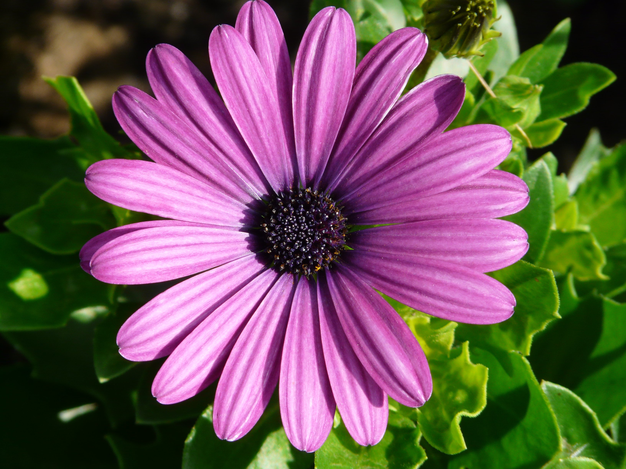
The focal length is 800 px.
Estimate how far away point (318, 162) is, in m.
0.122
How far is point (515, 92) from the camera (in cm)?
11.6
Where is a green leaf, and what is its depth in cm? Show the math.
Position in the image: (63, 219)
Opposite edges: (9, 229), (108, 209)
Size in the image = √((108 − 9)² + (229 − 209)²) = 101 px
Real size ≈ 1.6 cm
Distance from the camera = focal length × real size / size in the image = 800 × 1.6 / 101 = 12.7 cm
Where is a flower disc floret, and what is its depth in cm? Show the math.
Position in the image: (303, 231)
Opposite edges: (293, 189), (313, 272)
Size in the image = √((313 − 293)² + (272 − 189)²) = 85 px
Real size ≈ 1.4 cm
Distance from the camera = focal length × real size / size in the image = 800 × 1.4 / 85 = 13.2 cm
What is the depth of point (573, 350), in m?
0.135
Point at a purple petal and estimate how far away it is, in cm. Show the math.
Position in the image: (322, 87)
Opposite edges: (306, 185), (334, 7)
Size in the image = √((334 − 306)² + (185 − 7)²) = 180 px
Real size ≈ 2.4 cm
Distance from the camera = focal length × real size / size in the image = 800 × 2.4 / 180 = 10.7 cm
